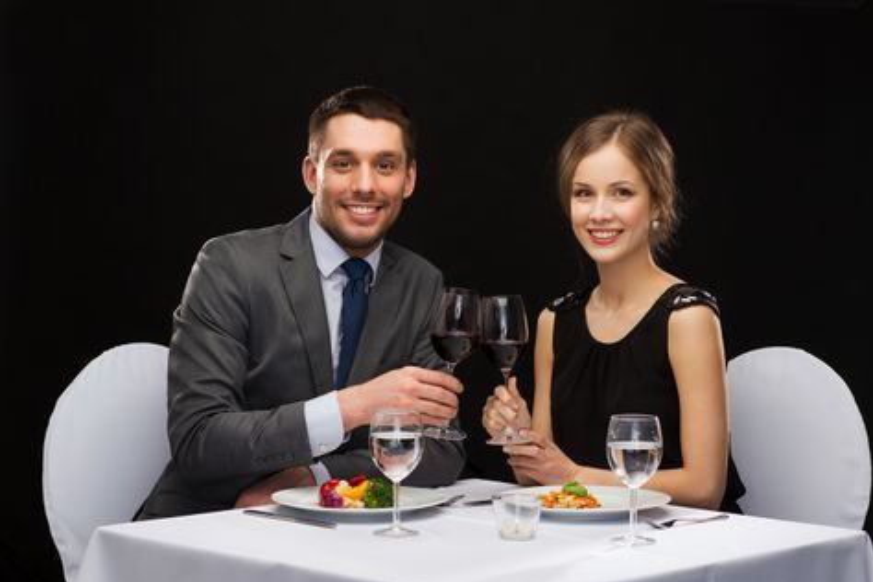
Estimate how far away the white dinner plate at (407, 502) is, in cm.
233.8
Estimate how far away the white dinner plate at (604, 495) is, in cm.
226.6
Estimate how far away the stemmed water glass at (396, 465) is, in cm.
209.6
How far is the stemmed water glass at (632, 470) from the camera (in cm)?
202.1
